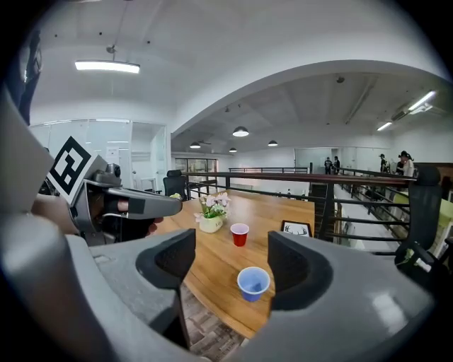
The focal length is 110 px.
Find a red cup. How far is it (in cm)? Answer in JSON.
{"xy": [241, 234], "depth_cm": 38.1}
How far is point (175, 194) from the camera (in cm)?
218.5
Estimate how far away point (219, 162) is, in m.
6.957
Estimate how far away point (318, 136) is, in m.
4.203
